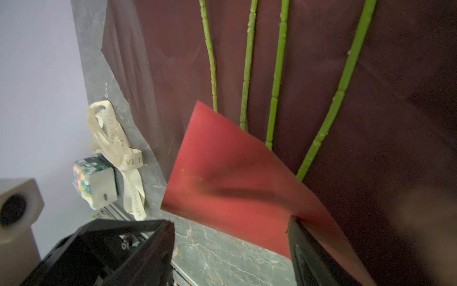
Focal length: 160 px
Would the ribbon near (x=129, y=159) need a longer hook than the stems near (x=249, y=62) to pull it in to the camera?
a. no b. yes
b.
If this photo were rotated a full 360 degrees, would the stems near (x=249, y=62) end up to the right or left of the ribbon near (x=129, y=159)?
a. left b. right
b.
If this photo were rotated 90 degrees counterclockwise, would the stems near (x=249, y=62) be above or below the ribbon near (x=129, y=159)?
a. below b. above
b.
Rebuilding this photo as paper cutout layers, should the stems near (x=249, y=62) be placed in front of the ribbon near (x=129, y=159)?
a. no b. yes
b.
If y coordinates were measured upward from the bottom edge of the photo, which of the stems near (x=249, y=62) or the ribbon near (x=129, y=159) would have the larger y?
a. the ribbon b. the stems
b.
